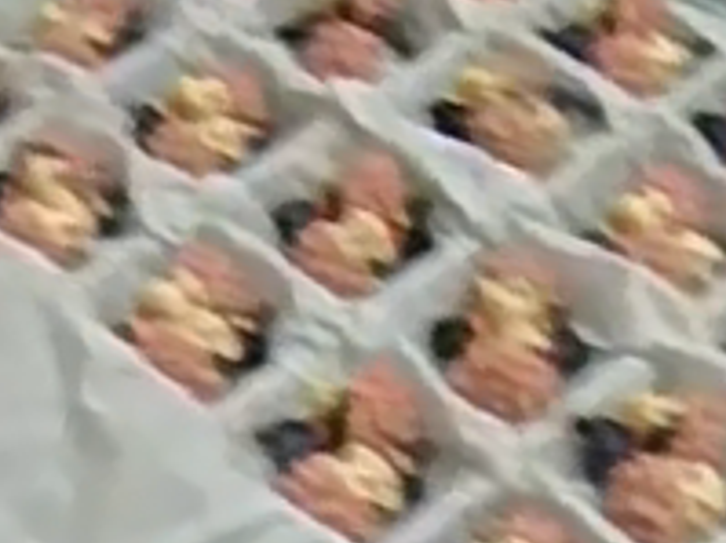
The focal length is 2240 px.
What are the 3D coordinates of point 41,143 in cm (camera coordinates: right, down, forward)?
(-7.2, -2.9, 50.0)

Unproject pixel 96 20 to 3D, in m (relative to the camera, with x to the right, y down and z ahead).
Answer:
(-0.064, -0.060, 0.535)

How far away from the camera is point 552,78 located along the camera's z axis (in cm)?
51.9

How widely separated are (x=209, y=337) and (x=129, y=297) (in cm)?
2.4

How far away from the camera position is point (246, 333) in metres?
0.462

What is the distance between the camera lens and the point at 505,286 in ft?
1.552

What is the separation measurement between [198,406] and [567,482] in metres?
0.074

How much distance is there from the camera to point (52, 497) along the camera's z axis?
42.3 cm

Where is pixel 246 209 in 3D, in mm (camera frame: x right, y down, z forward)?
(-26, -14, 491)

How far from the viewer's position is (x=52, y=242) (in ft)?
1.565

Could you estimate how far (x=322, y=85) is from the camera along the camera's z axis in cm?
51.9

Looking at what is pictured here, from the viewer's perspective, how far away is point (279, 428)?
0.450 meters

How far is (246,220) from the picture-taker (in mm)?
488

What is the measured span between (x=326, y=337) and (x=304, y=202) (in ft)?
0.134

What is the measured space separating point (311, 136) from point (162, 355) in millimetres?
78

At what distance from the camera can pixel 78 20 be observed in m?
0.533
